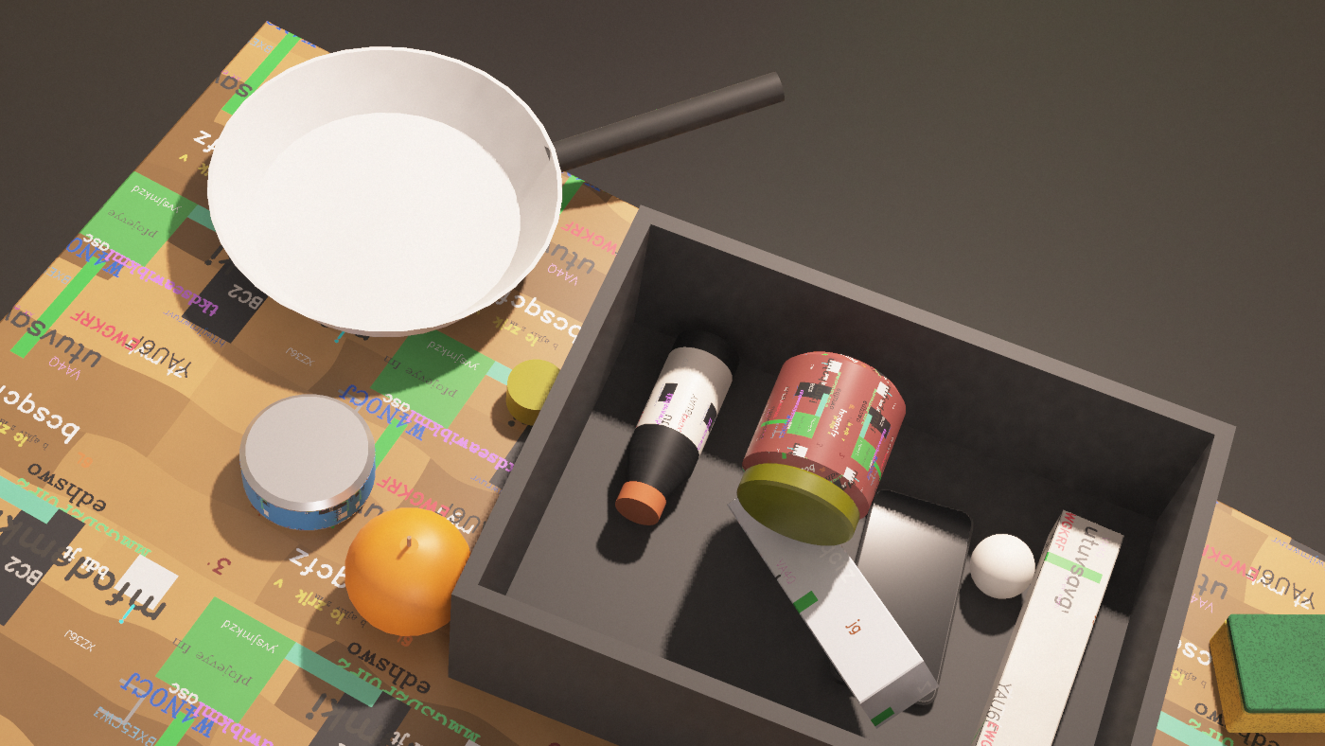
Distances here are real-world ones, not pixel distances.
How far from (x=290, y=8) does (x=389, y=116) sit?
1.076m

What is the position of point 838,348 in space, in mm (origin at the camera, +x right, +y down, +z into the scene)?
(115, -16, 1362)

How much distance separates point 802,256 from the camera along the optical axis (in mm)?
2397

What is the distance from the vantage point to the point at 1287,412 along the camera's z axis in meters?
2.355

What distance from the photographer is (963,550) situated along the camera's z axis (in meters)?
1.351

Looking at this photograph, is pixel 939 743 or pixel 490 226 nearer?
pixel 939 743

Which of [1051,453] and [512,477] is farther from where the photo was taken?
[1051,453]

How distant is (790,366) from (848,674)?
19.1 centimetres

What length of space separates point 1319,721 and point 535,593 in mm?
500

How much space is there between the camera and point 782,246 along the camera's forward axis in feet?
7.876

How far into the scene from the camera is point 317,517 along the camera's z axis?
4.276 feet

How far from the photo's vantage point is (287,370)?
4.530ft

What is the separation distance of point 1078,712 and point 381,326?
0.523 metres

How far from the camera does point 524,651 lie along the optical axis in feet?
3.955

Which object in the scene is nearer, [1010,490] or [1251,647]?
[1251,647]

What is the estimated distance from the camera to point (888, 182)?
8.089ft

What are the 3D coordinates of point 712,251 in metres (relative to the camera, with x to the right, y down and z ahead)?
(0.032, -0.078, 1.326)

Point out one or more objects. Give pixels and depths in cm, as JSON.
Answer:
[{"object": "can", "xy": [308, 462], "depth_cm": 130.7}, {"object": "jar", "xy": [821, 448], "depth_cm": 122.6}]
